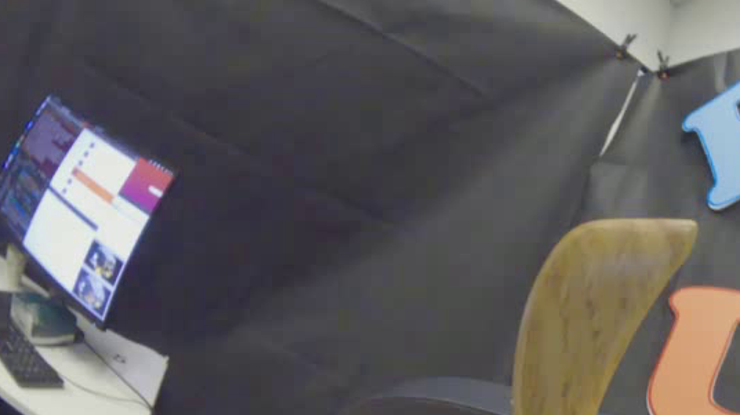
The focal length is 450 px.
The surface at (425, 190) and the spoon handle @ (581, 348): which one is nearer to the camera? The spoon handle @ (581, 348).
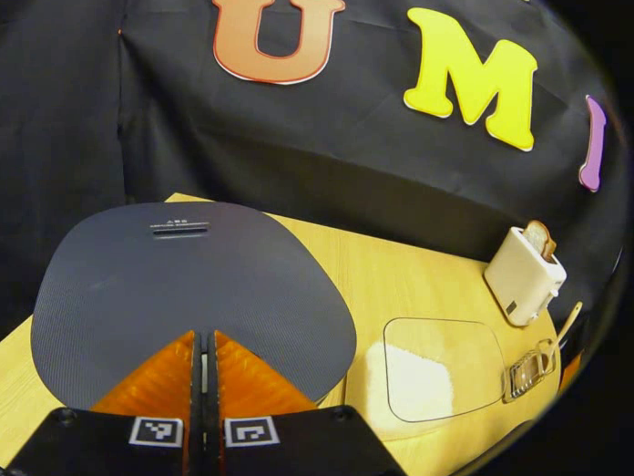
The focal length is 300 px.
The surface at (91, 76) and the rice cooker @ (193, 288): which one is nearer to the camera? The rice cooker @ (193, 288).
